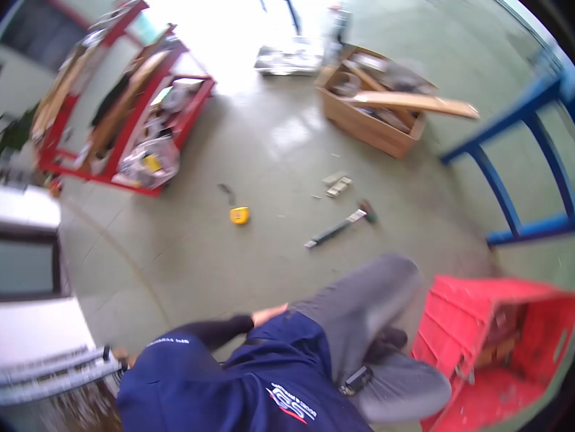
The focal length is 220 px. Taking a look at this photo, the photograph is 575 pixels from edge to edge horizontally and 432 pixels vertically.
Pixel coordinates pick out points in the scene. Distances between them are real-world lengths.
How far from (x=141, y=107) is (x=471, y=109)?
46.48 inches

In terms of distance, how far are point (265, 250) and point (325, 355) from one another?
0.517 metres

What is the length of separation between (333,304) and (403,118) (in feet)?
2.342

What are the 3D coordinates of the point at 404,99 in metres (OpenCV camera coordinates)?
(0.425, -0.419, 0.638)

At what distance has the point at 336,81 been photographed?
0.719 metres

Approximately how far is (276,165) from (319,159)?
0.570 ft

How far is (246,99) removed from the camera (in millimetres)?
963

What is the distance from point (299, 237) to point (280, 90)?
70.4 cm

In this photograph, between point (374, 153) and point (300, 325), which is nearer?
point (300, 325)

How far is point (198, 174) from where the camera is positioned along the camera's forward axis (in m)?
0.963

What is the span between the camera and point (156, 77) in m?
0.603

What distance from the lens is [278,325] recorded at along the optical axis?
47.2 centimetres

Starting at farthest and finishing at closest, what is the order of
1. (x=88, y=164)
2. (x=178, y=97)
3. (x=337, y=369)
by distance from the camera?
(x=178, y=97) > (x=88, y=164) > (x=337, y=369)

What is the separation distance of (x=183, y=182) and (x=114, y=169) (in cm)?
37.2

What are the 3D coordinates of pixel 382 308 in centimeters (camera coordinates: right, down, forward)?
(21.3, 20.5, 43.3)

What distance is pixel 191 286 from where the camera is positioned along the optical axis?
3.085 ft

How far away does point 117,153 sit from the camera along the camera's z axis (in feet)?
2.030

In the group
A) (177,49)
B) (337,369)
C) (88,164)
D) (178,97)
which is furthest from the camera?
(178,97)

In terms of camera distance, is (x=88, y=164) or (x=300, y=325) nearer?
(x=300, y=325)

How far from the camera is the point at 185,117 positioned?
0.905m

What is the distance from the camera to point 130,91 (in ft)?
1.834

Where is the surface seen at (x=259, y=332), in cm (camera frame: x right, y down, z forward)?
(-6.5, 27.5, 47.1)
